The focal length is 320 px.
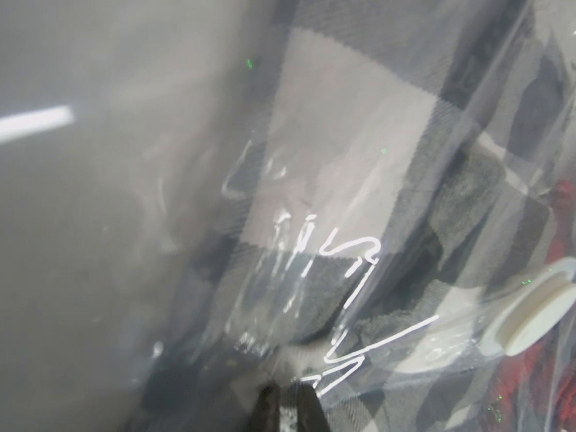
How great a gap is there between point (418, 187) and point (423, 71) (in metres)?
0.029

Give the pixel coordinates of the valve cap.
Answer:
(528,305)

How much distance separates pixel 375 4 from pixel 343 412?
0.385 ft

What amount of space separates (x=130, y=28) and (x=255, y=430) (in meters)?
0.080

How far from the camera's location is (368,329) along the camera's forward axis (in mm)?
114

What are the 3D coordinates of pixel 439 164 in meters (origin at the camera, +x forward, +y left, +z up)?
(0.096, -0.042, 0.014)

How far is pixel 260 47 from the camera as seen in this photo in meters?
0.060

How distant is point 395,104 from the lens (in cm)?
7.8

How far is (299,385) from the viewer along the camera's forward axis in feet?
0.308

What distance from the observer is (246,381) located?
0.088 metres

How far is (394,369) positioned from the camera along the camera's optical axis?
0.437 feet

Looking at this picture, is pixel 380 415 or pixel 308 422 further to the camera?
pixel 380 415

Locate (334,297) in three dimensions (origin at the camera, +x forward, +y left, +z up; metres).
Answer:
(0.099, -0.013, -0.022)

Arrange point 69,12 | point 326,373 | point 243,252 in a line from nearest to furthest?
point 69,12, point 243,252, point 326,373

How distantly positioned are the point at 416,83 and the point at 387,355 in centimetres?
8.9

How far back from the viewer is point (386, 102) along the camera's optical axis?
0.076 m

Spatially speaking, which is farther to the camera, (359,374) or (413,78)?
(359,374)

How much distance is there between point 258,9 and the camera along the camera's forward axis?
58 millimetres
